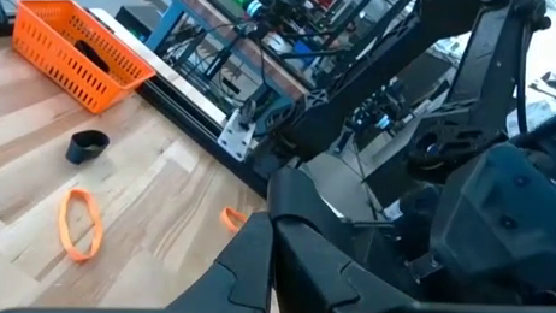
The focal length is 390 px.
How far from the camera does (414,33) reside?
1.610 ft

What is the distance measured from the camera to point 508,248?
0.171 m

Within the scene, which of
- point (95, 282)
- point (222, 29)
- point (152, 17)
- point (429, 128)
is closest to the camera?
point (95, 282)

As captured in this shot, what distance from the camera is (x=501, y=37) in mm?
368

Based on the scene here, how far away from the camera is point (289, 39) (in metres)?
1.898

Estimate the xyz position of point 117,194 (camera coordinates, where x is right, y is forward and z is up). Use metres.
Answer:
(-0.165, 0.383, -0.039)

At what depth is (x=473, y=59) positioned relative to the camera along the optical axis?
1.206 ft

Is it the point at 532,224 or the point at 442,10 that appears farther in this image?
the point at 442,10

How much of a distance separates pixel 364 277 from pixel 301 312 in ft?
0.047

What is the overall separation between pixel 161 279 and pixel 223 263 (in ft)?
1.001

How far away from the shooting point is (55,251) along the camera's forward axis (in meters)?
0.288

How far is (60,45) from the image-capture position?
1.360 ft

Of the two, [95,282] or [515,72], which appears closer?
[95,282]

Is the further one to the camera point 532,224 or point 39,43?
point 39,43

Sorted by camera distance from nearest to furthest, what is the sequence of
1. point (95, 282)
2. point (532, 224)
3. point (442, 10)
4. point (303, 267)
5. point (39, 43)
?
1. point (303, 267)
2. point (532, 224)
3. point (95, 282)
4. point (39, 43)
5. point (442, 10)

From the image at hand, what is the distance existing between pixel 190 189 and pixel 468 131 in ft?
1.048

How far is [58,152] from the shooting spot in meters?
0.363

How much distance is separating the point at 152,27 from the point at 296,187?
2052 mm

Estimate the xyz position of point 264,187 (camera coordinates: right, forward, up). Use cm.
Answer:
(-2.4, 61.2, -4.8)

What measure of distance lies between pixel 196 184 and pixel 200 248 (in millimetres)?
111

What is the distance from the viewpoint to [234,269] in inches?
2.75

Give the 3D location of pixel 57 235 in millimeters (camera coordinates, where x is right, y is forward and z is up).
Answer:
(-179, 297, -64)

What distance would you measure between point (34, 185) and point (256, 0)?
1.272 m
